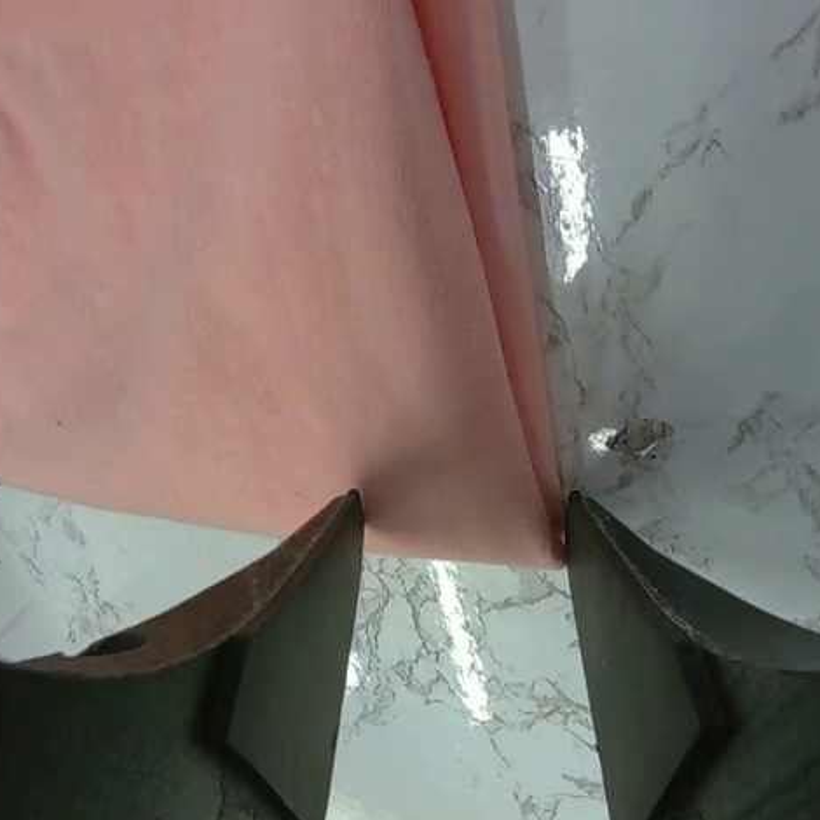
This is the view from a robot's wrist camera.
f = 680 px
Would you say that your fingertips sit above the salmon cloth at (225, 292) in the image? no
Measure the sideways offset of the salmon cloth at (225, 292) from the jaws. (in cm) 5.3 to the left
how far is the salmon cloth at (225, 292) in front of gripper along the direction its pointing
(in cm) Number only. 3.9
